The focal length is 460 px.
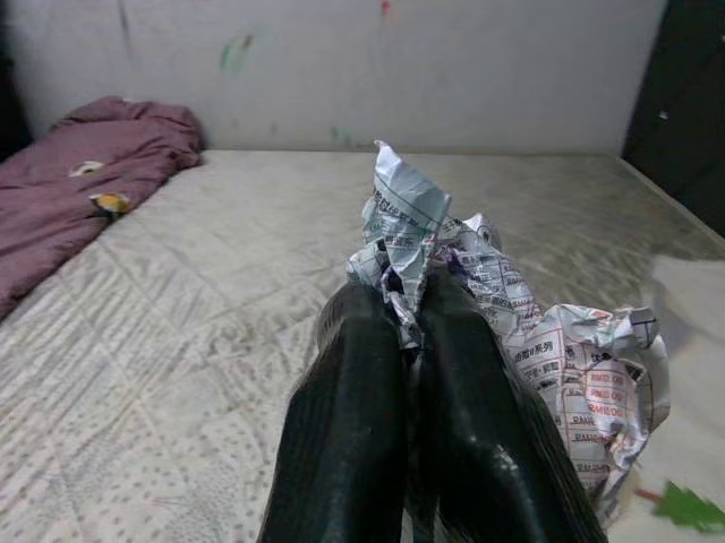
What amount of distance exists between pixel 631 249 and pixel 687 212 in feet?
0.796

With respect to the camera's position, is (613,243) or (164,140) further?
(164,140)

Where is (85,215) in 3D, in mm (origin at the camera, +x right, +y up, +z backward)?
(-581, 112, -974)

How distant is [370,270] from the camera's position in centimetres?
8.3

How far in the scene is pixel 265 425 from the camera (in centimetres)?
55.1

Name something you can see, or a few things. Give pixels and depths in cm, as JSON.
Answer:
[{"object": "crumpled paper wrapper", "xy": [499, 307], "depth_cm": 10.0}]

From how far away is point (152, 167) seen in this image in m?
1.174

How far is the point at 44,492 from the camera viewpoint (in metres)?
0.484

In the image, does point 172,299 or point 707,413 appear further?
point 172,299

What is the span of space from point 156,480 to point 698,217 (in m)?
1.111

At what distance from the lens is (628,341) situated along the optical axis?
3.63 inches

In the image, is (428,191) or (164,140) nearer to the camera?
(428,191)

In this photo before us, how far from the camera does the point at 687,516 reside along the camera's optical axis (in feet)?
1.068

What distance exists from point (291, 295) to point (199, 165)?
2.297 feet

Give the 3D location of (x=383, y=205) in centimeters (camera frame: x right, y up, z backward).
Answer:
(0.4, 1.1, -8.4)

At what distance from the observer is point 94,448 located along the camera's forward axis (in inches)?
20.79

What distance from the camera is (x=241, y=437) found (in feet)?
1.762

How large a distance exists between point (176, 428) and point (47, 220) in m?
0.647
